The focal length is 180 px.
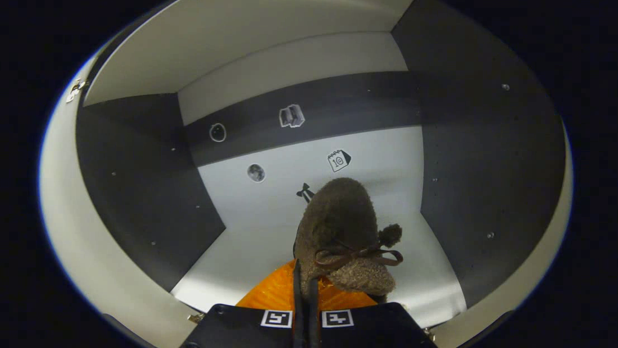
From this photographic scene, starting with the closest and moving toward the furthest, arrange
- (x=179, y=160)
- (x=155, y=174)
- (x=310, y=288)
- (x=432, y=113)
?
(x=310, y=288) < (x=432, y=113) < (x=155, y=174) < (x=179, y=160)

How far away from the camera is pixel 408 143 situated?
0.982 feet

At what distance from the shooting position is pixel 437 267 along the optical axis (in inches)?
7.13

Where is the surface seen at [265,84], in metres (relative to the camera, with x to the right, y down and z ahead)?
(-0.083, -0.199, 0.298)

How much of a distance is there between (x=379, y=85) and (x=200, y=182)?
465 millimetres

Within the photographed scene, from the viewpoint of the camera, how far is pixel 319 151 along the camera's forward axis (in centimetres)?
33.4

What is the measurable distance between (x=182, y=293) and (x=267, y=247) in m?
0.224

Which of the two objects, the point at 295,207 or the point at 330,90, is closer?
the point at 330,90

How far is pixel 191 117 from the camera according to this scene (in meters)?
0.337

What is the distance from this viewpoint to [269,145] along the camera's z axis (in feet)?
1.122

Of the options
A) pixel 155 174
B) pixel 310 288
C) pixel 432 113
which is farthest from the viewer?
pixel 155 174

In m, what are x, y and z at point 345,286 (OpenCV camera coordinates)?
(0.023, 0.078, 0.088)

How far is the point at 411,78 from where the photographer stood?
0.805ft

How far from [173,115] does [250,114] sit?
20.8 cm

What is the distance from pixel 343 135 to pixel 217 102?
278 millimetres

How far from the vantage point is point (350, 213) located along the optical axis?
13.8cm

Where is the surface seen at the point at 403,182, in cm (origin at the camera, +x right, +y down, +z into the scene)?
(19.3, 1.7, 32.7)

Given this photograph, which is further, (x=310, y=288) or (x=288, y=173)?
(x=288, y=173)

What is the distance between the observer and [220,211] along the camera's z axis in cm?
42.3

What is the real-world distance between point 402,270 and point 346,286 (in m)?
0.189

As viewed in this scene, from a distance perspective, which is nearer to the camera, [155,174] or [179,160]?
[155,174]

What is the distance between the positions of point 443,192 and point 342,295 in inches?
9.60

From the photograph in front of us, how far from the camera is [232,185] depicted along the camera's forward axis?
38.8 cm
